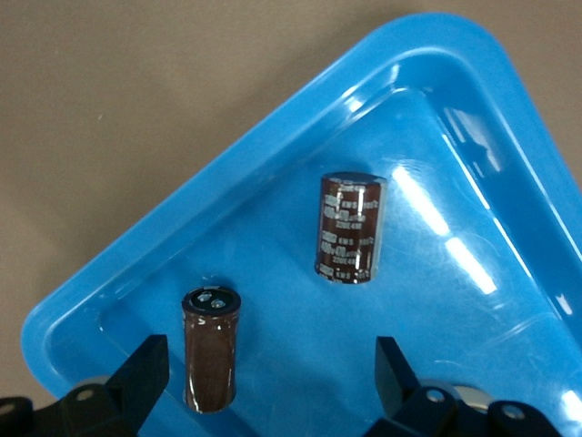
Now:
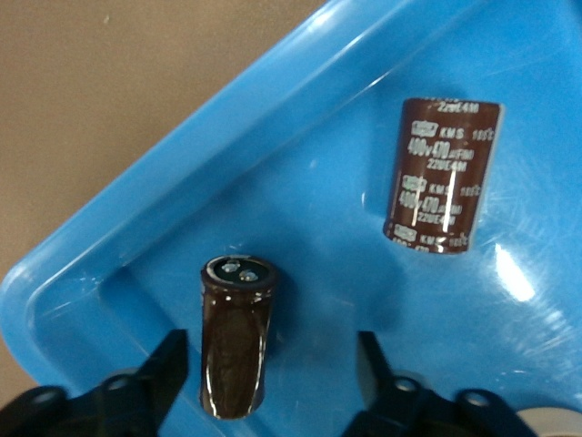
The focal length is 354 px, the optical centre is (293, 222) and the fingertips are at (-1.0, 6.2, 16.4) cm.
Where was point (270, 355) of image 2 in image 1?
[238, 361]
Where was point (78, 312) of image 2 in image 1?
[84, 337]
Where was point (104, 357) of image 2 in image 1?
[105, 371]
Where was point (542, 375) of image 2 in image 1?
[453, 363]
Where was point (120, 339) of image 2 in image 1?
[116, 355]
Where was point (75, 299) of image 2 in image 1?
[81, 328]
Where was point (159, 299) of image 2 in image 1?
[147, 323]
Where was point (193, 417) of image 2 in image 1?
[180, 414]
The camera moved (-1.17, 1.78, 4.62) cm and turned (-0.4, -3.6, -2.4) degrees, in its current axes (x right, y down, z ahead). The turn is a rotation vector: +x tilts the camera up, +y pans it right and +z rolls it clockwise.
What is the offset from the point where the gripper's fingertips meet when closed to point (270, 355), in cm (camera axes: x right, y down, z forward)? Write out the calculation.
Match in image 1: (238, 361)
Lens distortion: small
With the camera's turn undone = (238, 361) rotated by (0.4, 3.6, 2.4) degrees = (255, 355)
Shift in x = 255 - 270 = -15 px
Pixels from centre = 255 - 293 = -38 px
Depth = (focal length * move right - pixels from centre * move ahead) / shift = (354 * (-1.17) - (-38) * 4.62) / (-15) = (-414.18 - (-175.56)) / (-15) = -238.62 / (-15) = 15.9 cm
Right of the camera = (x - centre x) * depth / focal length = (270 - 293) * 15.9 / 354 = -1.0 cm
Down from the camera = (y - centre y) * depth / focal length = (355 - 222) * 15.9 / 354 = 6.0 cm
Offset = (right, down, depth) - fingertips = (-1.0, 6.0, 15.9) - (-1.0, 6.2, 16.4) = (0.0, -0.2, -0.5) cm
Between the fingers? yes
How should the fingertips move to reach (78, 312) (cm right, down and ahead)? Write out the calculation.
Match in image 1: (84, 337)
Lens distortion: small
With the camera's turn undone = (84, 337) rotated by (0.4, 3.6, 2.4) degrees = (109, 322)
Shift in x = 109 - 78 = 31 px
Pixels from centre = 109 - 293 = -184 px
Depth = (focal length * move right - pixels from centre * move ahead) / shift = (354 * (-1.17) - (-184) * 4.62) / 31 = (-414.18 - (-850.08)) / 31 = 435.9 / 31 = 14.1 cm
Right of the camera = (x - centre x) * depth / focal length = (78 - 293) * 14.1 / 354 = -8.6 cm
Down from the camera = (y - centre y) * depth / focal length = (312 - 222) * 14.1 / 354 = 3.6 cm
Offset = (right, down, depth) - fingertips = (-8.6, 3.6, 14.1) - (-1.0, 6.2, 16.4) = (-7.6, -2.6, -2.3) cm
Between the fingers? no
